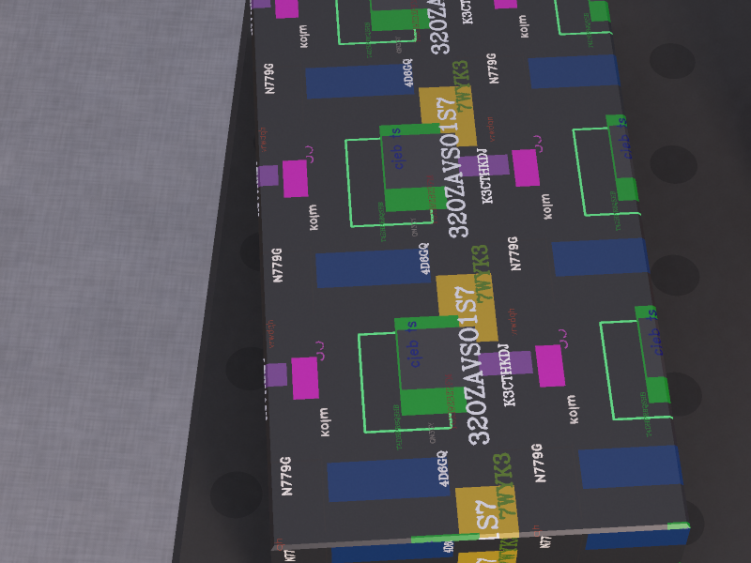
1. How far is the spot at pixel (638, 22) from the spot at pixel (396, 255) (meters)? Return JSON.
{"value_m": 0.129}
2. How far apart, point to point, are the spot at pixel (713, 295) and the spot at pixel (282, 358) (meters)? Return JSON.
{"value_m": 0.120}
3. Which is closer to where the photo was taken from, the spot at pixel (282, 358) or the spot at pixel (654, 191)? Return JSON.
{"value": "spot at pixel (282, 358)"}
